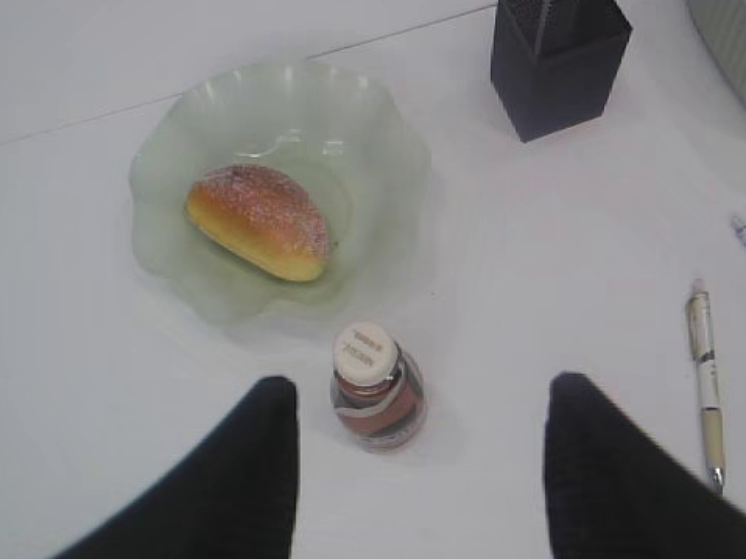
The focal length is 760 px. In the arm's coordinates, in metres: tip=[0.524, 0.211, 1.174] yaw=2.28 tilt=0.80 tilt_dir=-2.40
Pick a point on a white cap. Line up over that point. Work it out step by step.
White cap: at (366, 351)
Where the gripper would land: (432, 547)
Gap right in the image ~ -0.031 m
Gap up in the image ~ 0.083 m
Image right, in the arm's axes = (cos(yaw), sin(yaw)) = (cos(2.28), sin(2.28)) = (-0.651, 0.759)
Image up, in the arm's axes = (-sin(yaw), cos(yaw)) = (-0.759, -0.651)
Move = gap right * image right + gap up * image up = -0.031 * (-0.651, 0.759) + 0.083 * (-0.759, -0.651) = (-0.043, -0.078) m
New position = tip + move = (0.524, 0.211) + (-0.043, -0.078) = (0.481, 0.133) m
Distance to move = sqrt((-0.043)**2 + (-0.078)**2) = 0.089 m
Lined up before moving (within 0.02 m)? 0.089 >= 0.02, so no
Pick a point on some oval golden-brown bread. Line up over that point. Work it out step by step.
Oval golden-brown bread: at (248, 207)
Where the gripper would land: (432, 547)
Gap right in the image ~ -0.126 m
Gap up in the image ~ 0.215 m
Image right, in the arm's axes = (cos(yaw), sin(yaw)) = (cos(2.28), sin(2.28)) = (-0.651, 0.759)
Image up, in the arm's axes = (-sin(yaw), cos(yaw)) = (-0.759, -0.651)
Move = gap right * image right + gap up * image up = -0.126 * (-0.651, 0.759) + 0.215 * (-0.759, -0.651) = (-0.081, -0.236) m
New position = tip + move = (0.524, 0.211) + (-0.081, -0.236) = (0.443, -0.025) m
Distance to move = sqrt((-0.081)**2 + (-0.236)**2) = 0.250 m
Lined up before moving (within 0.02 m)? 0.250 >= 0.02, so no
